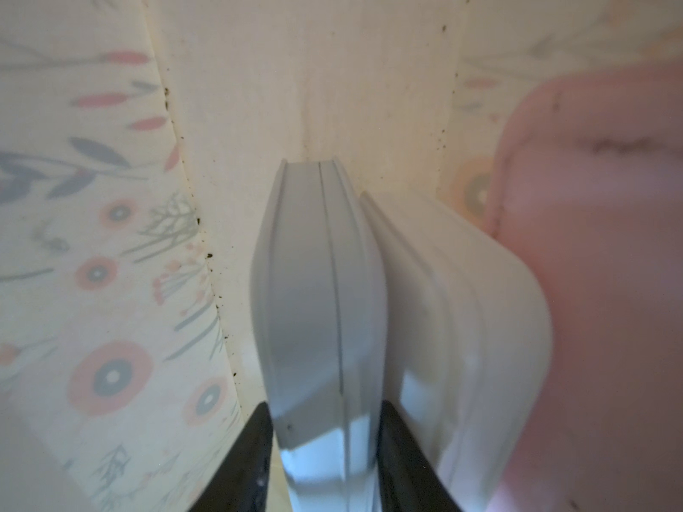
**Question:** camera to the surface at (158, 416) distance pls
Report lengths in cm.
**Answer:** About 27.4cm

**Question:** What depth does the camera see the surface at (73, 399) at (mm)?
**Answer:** About 220mm

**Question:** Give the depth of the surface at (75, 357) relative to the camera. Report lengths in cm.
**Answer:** About 21.5cm

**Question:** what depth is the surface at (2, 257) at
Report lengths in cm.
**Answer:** About 17.9cm

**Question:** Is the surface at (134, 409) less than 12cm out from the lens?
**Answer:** No

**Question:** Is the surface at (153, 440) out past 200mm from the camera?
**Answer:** Yes

